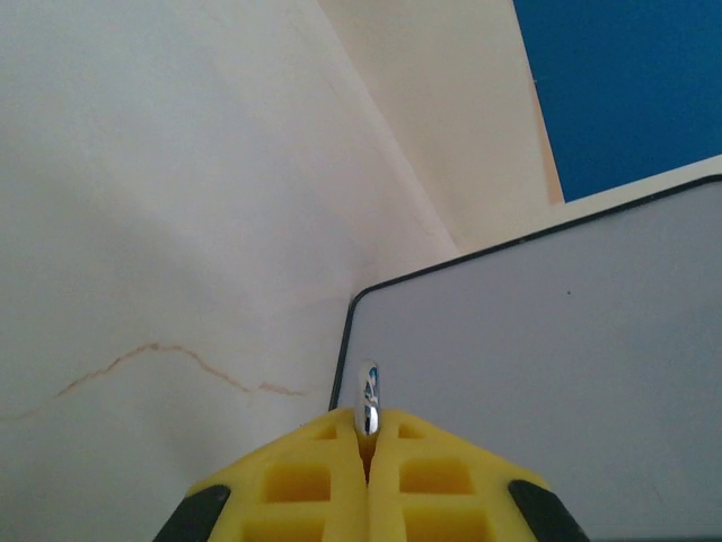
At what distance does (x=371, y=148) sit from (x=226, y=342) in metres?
0.23

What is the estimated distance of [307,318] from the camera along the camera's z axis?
19.1 cm

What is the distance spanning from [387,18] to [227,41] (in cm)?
20.9

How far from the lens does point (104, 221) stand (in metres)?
0.12

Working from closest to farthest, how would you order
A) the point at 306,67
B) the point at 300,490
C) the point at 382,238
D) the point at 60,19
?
the point at 300,490, the point at 60,19, the point at 306,67, the point at 382,238

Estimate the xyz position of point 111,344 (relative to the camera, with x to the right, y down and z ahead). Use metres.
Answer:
(-0.061, 0.019, 0.108)

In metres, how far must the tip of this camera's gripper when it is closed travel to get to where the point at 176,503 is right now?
0.06

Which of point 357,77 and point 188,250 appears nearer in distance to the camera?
point 188,250

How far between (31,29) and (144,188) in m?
0.05

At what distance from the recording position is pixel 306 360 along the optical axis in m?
0.18

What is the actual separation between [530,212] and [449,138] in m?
0.15

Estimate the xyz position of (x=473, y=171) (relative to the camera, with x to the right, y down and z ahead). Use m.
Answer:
(0.120, -0.105, 0.478)

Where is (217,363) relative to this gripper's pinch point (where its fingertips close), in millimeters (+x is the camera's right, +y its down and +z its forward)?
(-47, -5, 43)

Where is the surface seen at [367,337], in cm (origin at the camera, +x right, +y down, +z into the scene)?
(0.2, 3.2, 20.9)

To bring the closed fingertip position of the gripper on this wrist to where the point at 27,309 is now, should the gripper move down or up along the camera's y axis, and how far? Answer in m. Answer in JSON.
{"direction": "up", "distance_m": 0.026}

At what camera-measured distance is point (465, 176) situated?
1.586 feet

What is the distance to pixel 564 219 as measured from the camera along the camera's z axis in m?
0.53

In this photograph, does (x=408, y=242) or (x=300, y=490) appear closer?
(x=300, y=490)

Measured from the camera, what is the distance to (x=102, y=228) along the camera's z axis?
114 millimetres

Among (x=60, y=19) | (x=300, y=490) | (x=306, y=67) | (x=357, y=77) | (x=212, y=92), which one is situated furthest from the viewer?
(x=357, y=77)

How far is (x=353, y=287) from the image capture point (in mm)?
240

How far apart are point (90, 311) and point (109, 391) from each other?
0.02 metres

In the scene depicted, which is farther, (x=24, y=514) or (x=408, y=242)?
(x=408, y=242)

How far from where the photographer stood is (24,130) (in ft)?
0.34

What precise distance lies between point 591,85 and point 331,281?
0.33 metres

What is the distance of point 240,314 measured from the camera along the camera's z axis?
15.3cm

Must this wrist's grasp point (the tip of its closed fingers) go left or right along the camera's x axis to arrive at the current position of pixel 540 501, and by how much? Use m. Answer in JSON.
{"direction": "right", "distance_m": 0.022}
